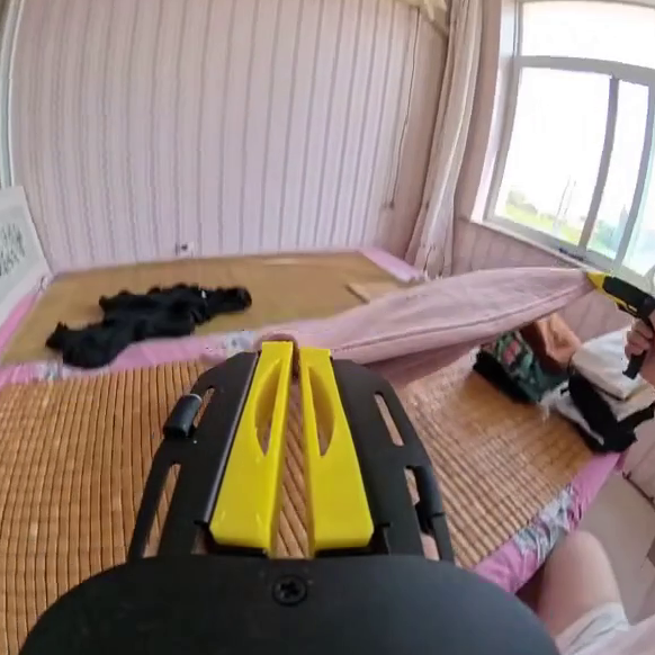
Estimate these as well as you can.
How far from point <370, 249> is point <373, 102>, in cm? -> 106.9 cm
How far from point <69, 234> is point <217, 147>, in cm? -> 100.8 cm
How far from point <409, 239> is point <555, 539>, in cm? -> 231.5 cm
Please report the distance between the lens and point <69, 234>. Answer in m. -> 1.422 m
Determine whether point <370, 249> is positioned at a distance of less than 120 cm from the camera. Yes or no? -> no
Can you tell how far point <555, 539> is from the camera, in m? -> 0.596 m
